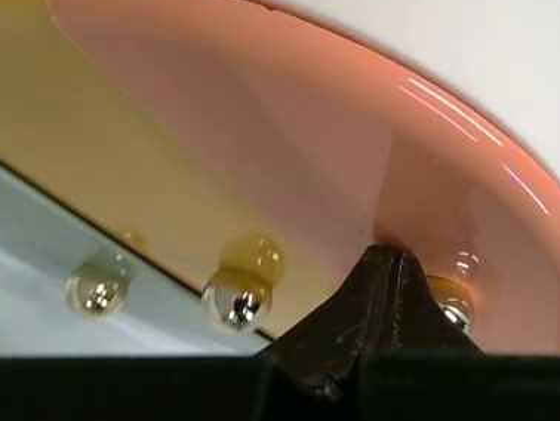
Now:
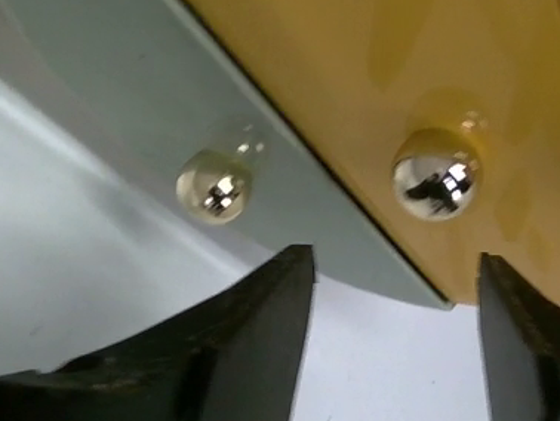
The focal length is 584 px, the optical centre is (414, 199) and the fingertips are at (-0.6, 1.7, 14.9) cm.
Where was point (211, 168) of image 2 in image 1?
[90, 278]
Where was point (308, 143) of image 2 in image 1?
[158, 266]
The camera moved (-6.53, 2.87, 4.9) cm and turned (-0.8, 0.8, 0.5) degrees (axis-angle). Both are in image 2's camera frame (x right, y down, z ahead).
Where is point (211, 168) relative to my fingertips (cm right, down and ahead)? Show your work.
Same point in image 1: (90, 278)
Lens distortion: small
Without the rotation = (90, 278) rotated by (0.8, -0.8, -0.5) degrees = (81, 273)
Disparity in x = 81 − 211 = -130 px
Pixels from centre = 81 − 414 = -333 px
Depth = (focal length × move right − pixels from centre × move ahead) ÷ disparity = (584 × (-6.53) − (-333) × 4.9) ÷ (-130) = (-3813.52 − (-1631.7)) ÷ (-130) = -2181.82 ÷ (-130) = 16.8 cm
Right of the camera = (x − centre x) × depth ÷ focal length = (211 − 414) × 16.8 ÷ 584 = -5.8 cm
Down from the camera = (y − centre y) × depth ÷ focal length = (168 − 199) × 16.8 ÷ 584 = -0.9 cm
From the fingertips = (right, down, depth) − fingertips = (-5.8, -0.9, 16.8) − (-0.6, 1.7, 14.9) = (-5.2, -2.6, 1.9) cm
Between the fingers? no
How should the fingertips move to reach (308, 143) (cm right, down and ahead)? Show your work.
Same point in image 1: (158, 266)
Lens distortion: small
Without the rotation = (158, 266) rotated by (0.8, -0.8, -0.5) degrees = (149, 260)
Disparity in x = 149 − 308 = -159 px
Pixels from centre = 149 − 414 = -265 px
Depth = (focal length × move right − pixels from centre × move ahead) ÷ disparity = (584 × (-6.53) − (-265) × 4.9) ÷ (-159) = (-3813.52 − (-1298.5)) ÷ (-159) = -2515.02 ÷ (-159) = 15.8 cm
Right of the camera = (x − centre x) × depth ÷ focal length = (308 − 414) × 15.8 ÷ 584 = -2.9 cm
Down from the camera = (y − centre y) × depth ÷ focal length = (143 − 199) × 15.8 ÷ 584 = -1.5 cm
From the fingertips = (right, down, depth) − fingertips = (-2.9, -1.5, 15.8) − (-0.6, 1.7, 14.9) = (-2.3, -3.2, 0.9) cm
Between the fingers? no
